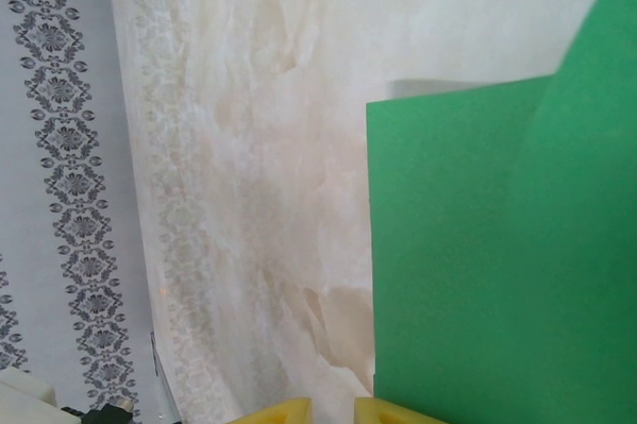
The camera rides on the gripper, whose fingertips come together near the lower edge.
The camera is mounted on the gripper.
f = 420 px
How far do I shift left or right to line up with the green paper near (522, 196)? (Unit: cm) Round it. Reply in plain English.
To be in line with the green paper near (522, 196), the fingertips should slide 3 cm right.

